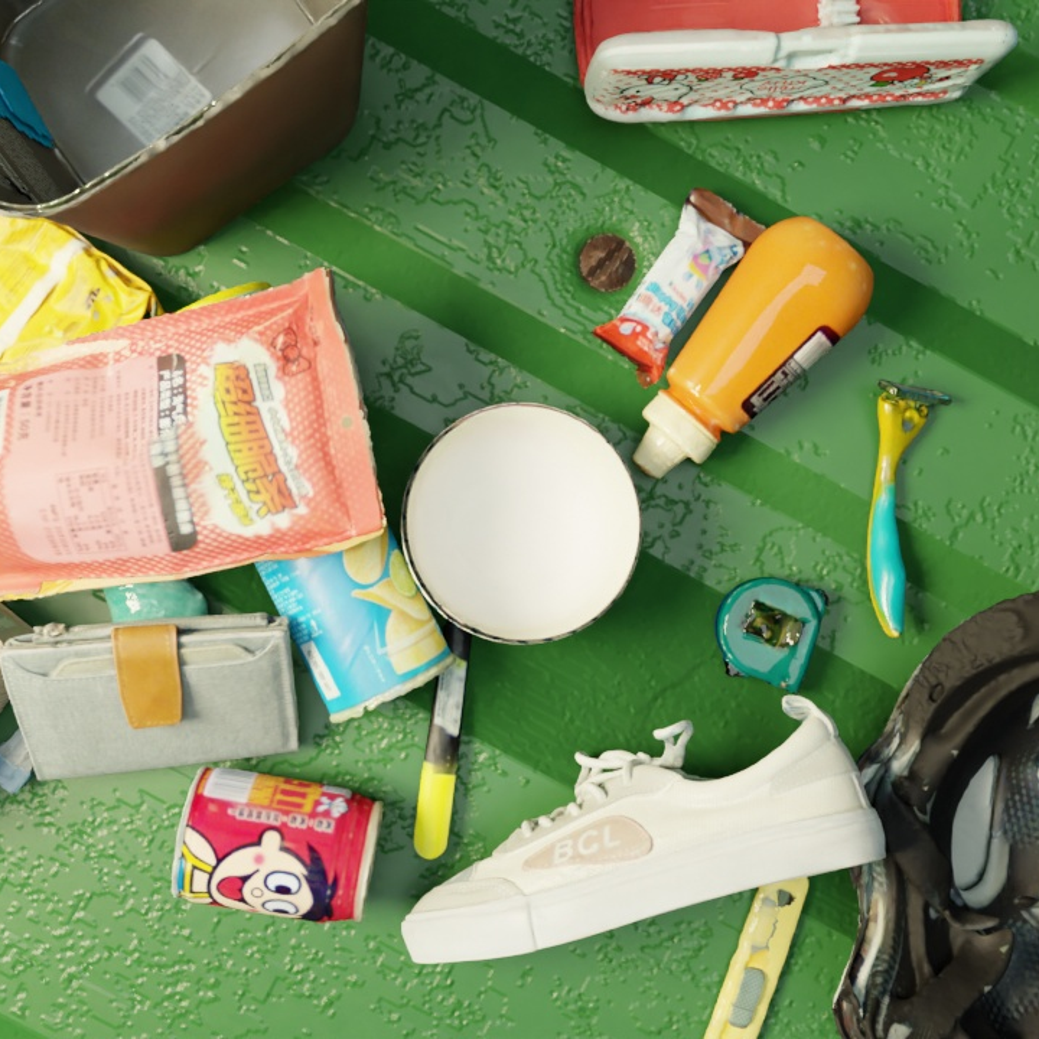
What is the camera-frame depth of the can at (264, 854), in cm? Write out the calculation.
Opposite edges: (177, 828), (372, 863)
Physical size parallel to the image plane ~ 9.9 cm
Size in the image = sqrt((372 - 177)**2 + (863 - 828)**2) = 198 px
Focal length ~ 1320 px
Distance = focal length * physical size / size in the image = 1320 * 9.9 / 198 = 66.0 cm
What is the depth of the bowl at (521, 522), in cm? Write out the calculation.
Opposite edges: (521, 402), (521, 644)
Physical size parallel to the image plane ~ 12.1 cm
Size in the image = 644 - 402 = 242 px
Distance = focal length * physical size / size in the image = 1320 * 12.1 / 242 = 66.0 cm
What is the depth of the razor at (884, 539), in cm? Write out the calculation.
Opposite edges: (935, 390), (887, 636)
Physical size parallel to the image plane ~ 13.0 cm
Size in the image = sqrt((935 - 887)**2 + (636 - 390)**2) = 251 px
Distance = focal length * physical size / size in the image = 1320 * 13.0 / 251 = 68.4 cm
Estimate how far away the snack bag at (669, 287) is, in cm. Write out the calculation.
Opposite edges: (731, 205), (625, 356)
Physical size parallel to the image plane ~ 9.6 cm
Size in the image = sqrt((731 - 625)**2 + (356 - 205)**2) = 184 px
Distance = focal length * physical size / size in the image = 1320 * 9.6 / 184 = 68.9 cm
